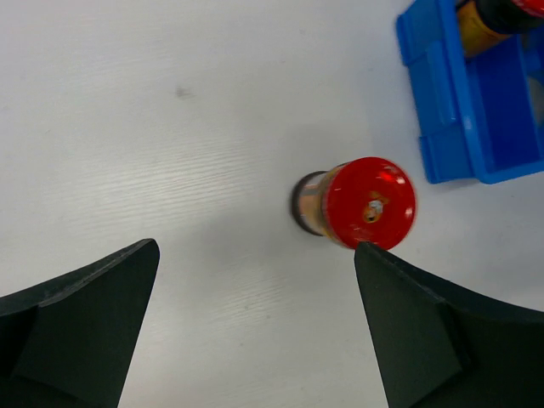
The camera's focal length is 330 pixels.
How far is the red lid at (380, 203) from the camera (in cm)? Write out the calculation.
Real span ≈ 6.5 cm
Edges: (323, 203), (415, 203)
Apparent span = 415 - 323 = 92 px
Depth = focal length × real span / apparent span = 330 × 6.5 / 92 = 23.3 cm
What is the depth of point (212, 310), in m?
0.343
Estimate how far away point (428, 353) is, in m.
0.085
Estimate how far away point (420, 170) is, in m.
0.372
